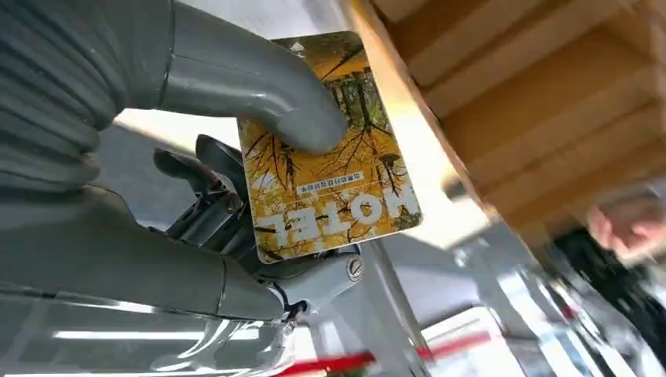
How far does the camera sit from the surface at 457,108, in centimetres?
I'd say 19.8 centimetres.
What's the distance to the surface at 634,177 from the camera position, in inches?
The surface at 634,177 sits about 7.4 inches away.
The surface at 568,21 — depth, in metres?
0.159 metres.
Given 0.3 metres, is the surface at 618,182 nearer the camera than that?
Yes.
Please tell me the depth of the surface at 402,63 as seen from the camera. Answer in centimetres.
It's 15.3 centimetres away.
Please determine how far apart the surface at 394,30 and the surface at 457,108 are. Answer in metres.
Roughly 0.065 metres.
